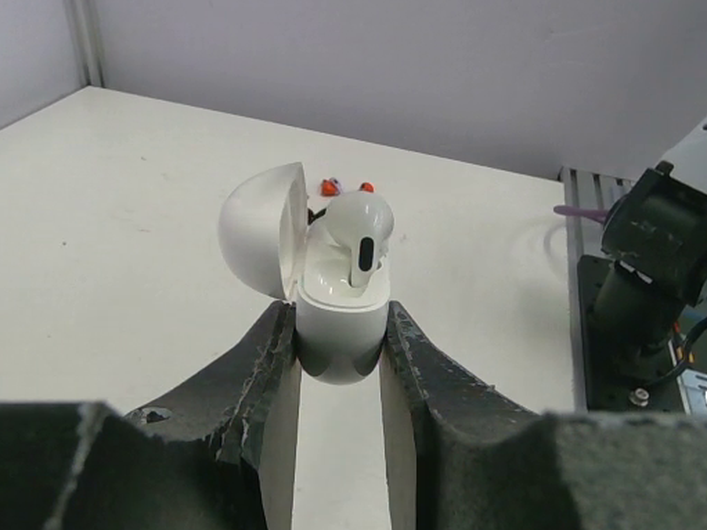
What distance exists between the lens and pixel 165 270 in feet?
1.61

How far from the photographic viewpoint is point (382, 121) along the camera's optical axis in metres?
0.76

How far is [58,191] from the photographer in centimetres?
57.4

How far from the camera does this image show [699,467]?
3.3 centimetres

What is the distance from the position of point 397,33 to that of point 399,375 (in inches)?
26.44

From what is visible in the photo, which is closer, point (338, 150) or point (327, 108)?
point (338, 150)

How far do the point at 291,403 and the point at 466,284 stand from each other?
1.361 feet

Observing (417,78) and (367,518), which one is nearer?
(367,518)

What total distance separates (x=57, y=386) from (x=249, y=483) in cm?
37.4

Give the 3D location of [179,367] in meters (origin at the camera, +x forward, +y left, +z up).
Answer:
(0.407, 0.131, -0.077)

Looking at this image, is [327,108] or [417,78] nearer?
[417,78]

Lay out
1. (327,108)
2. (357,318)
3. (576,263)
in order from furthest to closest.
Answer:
(327,108) > (576,263) > (357,318)

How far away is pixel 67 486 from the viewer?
0.109 feet

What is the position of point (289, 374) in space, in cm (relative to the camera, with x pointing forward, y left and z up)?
(11.5, 1.3, -2.3)

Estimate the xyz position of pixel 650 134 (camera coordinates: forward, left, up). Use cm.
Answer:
(68.2, -37.5, 16.4)

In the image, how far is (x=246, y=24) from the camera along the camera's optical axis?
72.7 cm

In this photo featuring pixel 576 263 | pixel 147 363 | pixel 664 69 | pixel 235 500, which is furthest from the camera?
pixel 664 69

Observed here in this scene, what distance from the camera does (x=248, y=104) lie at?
79.6 cm

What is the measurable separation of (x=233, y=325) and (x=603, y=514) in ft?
1.41

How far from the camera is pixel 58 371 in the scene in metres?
0.39

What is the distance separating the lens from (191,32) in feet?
2.47

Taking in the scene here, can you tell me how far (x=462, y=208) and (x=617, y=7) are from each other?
0.29 meters

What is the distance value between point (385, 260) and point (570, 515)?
0.10m
